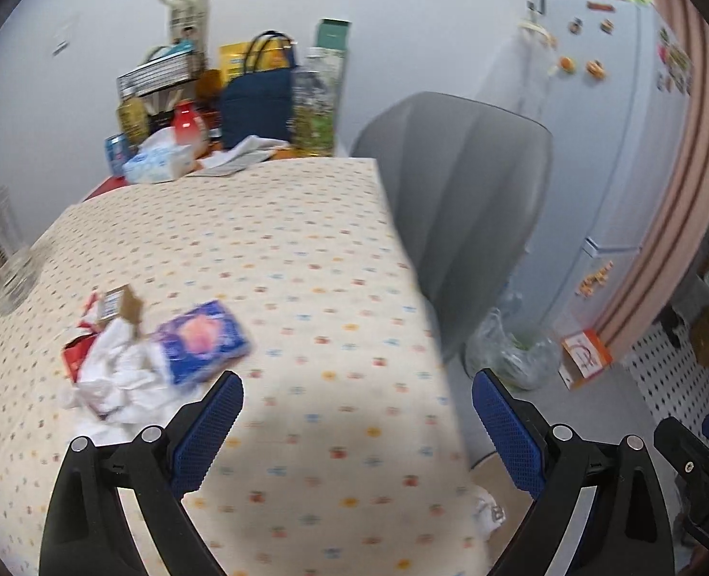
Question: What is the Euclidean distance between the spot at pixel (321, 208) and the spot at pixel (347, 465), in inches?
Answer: Looks like 12.3 inches.

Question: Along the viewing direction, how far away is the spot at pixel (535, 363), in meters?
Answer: The camera is 0.821 meters from the spot at pixel (535, 363).

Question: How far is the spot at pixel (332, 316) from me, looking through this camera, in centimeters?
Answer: About 24.0 centimeters.

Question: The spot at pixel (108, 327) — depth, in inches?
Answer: Its depth is about 7.0 inches.

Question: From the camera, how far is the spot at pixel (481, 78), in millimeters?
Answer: Somewhere near 805 millimeters.

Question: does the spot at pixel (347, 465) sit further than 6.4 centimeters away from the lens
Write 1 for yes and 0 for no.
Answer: 1

